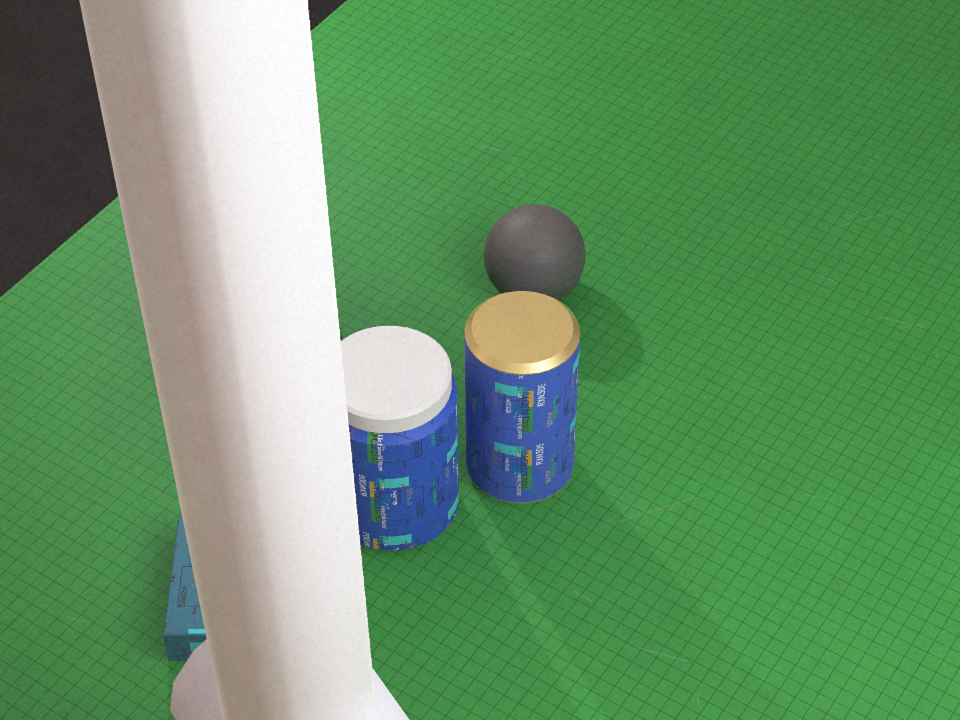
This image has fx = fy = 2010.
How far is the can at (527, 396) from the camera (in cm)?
115.9
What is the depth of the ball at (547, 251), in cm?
128.6
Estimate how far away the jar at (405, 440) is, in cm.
121.0
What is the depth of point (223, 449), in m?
0.714
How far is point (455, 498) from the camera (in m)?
1.186
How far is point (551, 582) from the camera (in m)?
1.169
